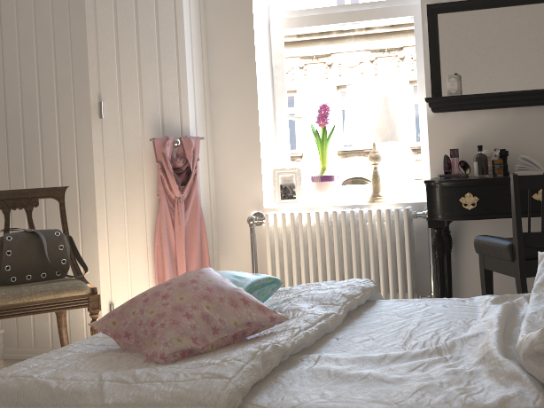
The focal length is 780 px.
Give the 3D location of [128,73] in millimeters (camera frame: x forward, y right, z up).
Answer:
(4088, -745, 680)

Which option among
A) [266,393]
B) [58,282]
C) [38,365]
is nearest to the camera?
[266,393]

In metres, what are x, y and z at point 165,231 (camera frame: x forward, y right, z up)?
(4.11, -0.55, -0.14)

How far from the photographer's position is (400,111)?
4370 millimetres

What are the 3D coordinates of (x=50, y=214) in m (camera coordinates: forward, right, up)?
(4.14, -1.13, -0.05)

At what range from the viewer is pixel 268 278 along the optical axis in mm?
2380

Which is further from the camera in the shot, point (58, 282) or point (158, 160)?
point (158, 160)

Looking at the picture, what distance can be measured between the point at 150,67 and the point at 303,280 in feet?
4.55

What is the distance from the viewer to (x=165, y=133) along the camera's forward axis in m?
4.18

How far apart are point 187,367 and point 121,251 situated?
2.44 m

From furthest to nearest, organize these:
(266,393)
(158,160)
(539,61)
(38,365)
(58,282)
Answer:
1. (158,160)
2. (539,61)
3. (58,282)
4. (38,365)
5. (266,393)

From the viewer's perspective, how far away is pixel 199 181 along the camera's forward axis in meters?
4.34

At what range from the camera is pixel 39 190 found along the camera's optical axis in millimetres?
3876

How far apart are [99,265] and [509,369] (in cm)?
285

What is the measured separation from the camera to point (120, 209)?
410 cm

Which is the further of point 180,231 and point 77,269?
point 180,231

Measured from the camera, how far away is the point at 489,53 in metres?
3.93

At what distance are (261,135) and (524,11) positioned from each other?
157 centimetres

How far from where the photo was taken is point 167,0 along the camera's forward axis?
13.7 ft

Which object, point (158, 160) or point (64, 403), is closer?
point (64, 403)

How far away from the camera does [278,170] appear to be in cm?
444

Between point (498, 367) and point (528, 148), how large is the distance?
255cm

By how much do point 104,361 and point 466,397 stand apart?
0.88 metres
